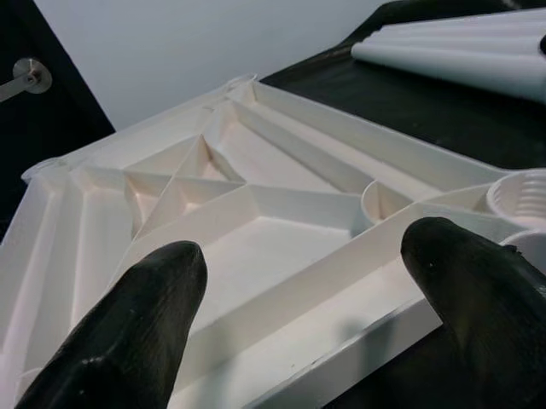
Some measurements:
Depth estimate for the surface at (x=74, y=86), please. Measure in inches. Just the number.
24.9

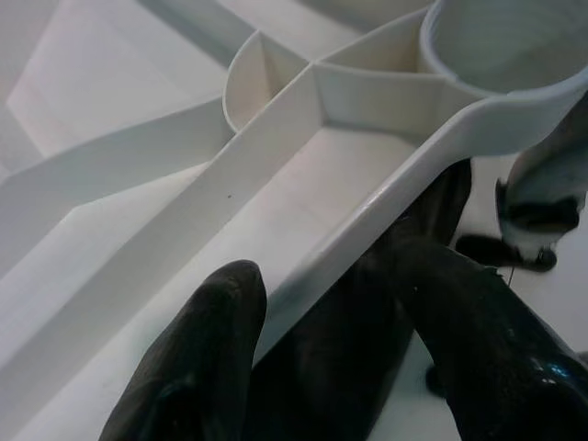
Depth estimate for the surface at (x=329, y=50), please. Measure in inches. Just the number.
6.2

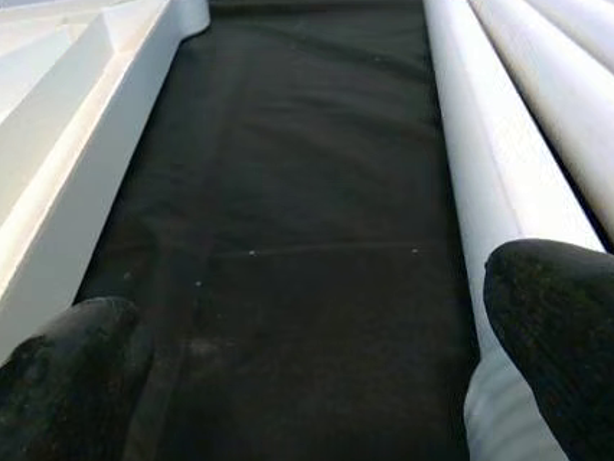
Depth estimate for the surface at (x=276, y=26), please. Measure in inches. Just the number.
17.7

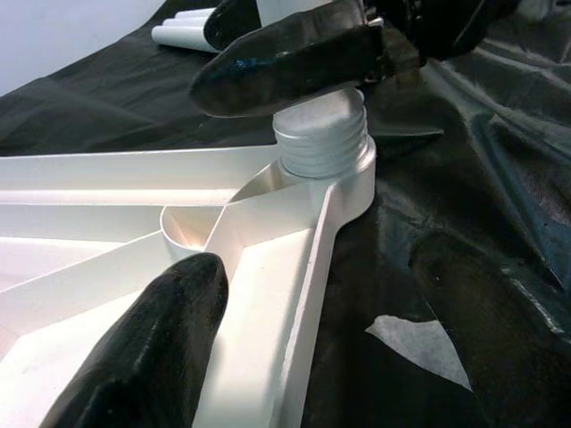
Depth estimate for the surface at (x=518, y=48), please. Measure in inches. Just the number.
12.5

